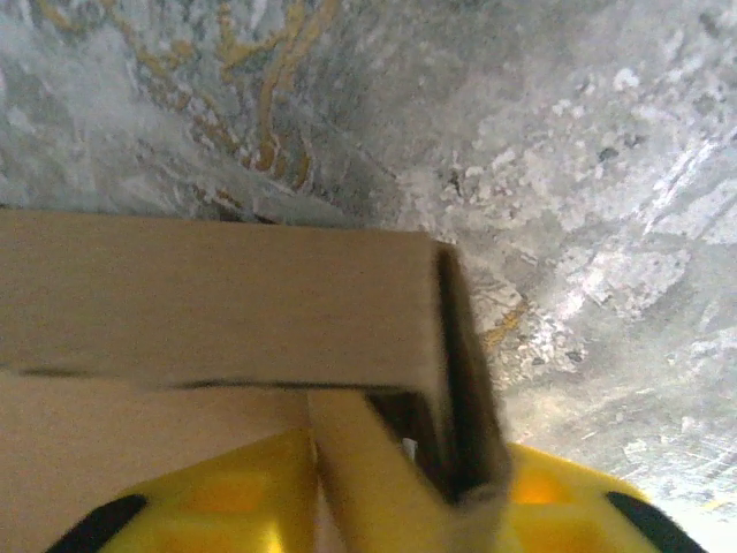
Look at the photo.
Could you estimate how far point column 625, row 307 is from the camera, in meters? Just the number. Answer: 0.079
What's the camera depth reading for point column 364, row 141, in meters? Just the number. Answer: 0.069
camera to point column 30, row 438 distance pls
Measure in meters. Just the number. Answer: 0.109
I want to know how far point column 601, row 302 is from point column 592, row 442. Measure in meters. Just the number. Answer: 0.037
